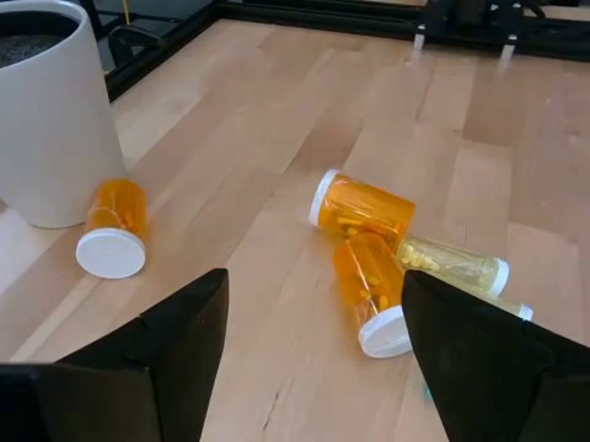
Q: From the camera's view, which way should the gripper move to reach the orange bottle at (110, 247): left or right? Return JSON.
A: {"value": "left"}
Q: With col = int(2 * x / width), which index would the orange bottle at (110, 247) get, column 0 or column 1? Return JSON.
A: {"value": "column 0"}
